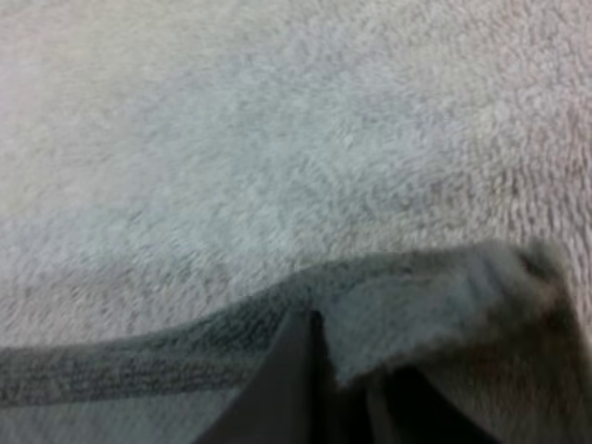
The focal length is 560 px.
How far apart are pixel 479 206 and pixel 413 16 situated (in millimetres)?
56

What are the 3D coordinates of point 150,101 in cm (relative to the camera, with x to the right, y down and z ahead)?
(-5.4, -4.6, 20.2)

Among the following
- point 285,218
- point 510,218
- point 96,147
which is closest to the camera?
point 510,218

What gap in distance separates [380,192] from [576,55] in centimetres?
6.0

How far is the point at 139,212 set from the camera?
0.20 meters

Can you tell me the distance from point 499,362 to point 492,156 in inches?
2.13

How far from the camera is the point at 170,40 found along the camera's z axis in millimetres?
198

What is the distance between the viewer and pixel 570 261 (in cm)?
14.2

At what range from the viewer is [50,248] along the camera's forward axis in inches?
8.90

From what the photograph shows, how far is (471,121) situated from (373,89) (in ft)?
0.10

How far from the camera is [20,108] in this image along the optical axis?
234 millimetres

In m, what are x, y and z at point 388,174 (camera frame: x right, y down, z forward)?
(0.025, -0.016, 0.162)

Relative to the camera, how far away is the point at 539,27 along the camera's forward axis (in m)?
0.14

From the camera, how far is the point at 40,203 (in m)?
0.23

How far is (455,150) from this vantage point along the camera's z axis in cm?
15.3

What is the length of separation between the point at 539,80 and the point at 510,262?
47 mm

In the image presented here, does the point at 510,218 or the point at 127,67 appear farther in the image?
the point at 127,67

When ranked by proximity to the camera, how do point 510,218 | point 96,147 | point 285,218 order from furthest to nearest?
point 96,147
point 285,218
point 510,218

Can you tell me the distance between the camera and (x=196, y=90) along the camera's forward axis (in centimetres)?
19.3

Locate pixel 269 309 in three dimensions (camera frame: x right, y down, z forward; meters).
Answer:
(-0.011, 0.026, 0.182)

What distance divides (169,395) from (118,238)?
2.40 inches

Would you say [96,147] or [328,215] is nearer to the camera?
[328,215]

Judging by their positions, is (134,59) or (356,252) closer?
(356,252)
